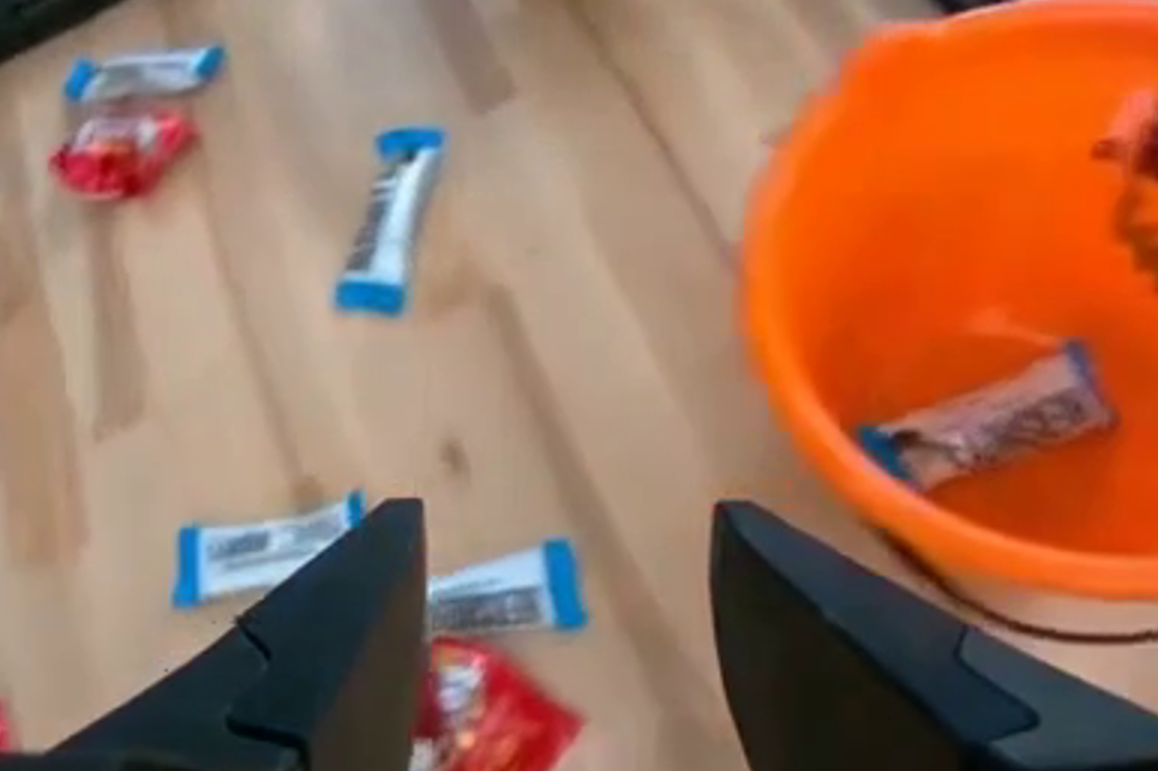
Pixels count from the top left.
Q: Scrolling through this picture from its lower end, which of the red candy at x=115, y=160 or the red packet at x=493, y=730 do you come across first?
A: the red packet
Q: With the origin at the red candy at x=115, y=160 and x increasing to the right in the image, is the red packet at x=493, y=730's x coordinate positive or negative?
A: positive
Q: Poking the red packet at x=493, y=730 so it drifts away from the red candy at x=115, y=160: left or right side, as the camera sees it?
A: left
